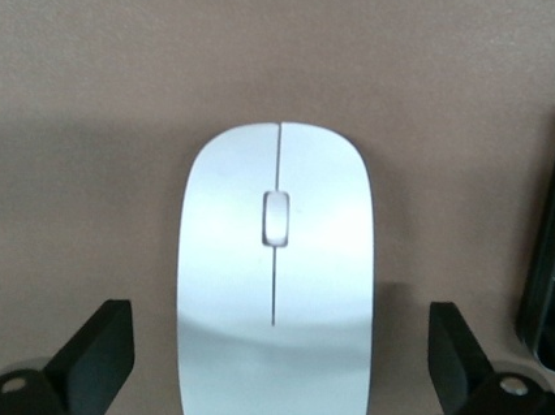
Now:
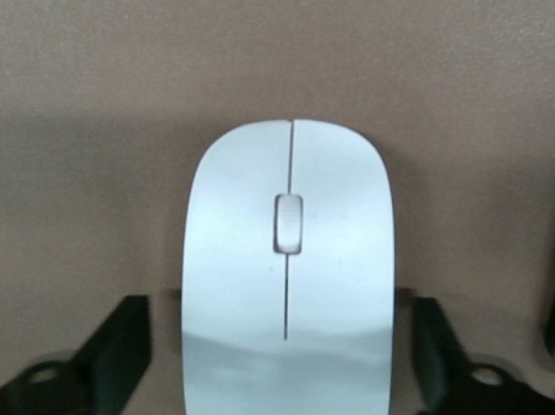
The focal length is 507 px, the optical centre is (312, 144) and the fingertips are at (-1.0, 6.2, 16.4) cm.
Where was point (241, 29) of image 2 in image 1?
[233, 38]
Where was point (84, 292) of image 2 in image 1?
[84, 284]
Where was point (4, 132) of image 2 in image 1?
[10, 133]
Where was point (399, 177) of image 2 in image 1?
[379, 176]
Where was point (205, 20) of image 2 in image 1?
[199, 29]
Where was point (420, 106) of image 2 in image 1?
[398, 110]
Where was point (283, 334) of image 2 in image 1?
[271, 321]
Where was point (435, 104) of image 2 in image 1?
[413, 109]
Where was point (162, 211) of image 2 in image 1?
[158, 208]
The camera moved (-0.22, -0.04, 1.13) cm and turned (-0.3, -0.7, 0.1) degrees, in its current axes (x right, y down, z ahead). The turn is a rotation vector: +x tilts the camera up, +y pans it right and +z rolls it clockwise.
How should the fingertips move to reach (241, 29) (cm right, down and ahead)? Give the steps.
In image 1: (233, 38)
Lens distortion: small
Without the rotation = (233, 38) rotated by (0.3, 0.7, -0.1) degrees = (239, 36)
Shift in y = 36 - 29 = 7 px, too small to triangulate
Depth ≈ 14.7 cm
Right of the camera = (x - centre x) * depth / focal length = (241 - 312) * 14.7 / 507 = -2.1 cm
Down from the camera = (y - centre y) * depth / focal length = (29 - 144) * 14.7 / 507 = -3.3 cm
From the fingertips = (right, down, depth) - fingertips = (-2.1, -3.3, 14.7) - (-1.0, 6.2, 16.4) = (-1.1, -9.5, -1.7) cm
If I closed now, would that point be between the fingertips? no
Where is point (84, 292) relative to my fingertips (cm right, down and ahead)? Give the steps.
In image 1: (84, 284)
Lens distortion: small
Without the rotation = (84, 284) rotated by (0.3, 0.7, -0.1) degrees = (92, 281)
Shift in y = 281 - 292 = -11 px
Pixels from centre = 281 - 144 = 137 px
Depth = (focal length * move down - pixels from centre * move ahead) / shift = (507 * (-0.04) - 137 * 1.13) / (-11) = (-20.28 - 154.81) / (-11) = -175.09 / (-11) = 15.9 cm
Right of the camera = (x - centre x) * depth / focal length = (84 - 312) * 15.9 / 507 = -7.2 cm
Down from the camera = (y - centre y) * depth / focal length = (292 - 144) * 15.9 / 507 = 4.6 cm
From the fingertips = (right, down, depth) - fingertips = (-7.2, 4.6, 15.9) - (-1.0, 6.2, 16.4) = (-6.2, -1.6, -0.5) cm
If I closed now, would that point be between the fingertips? no
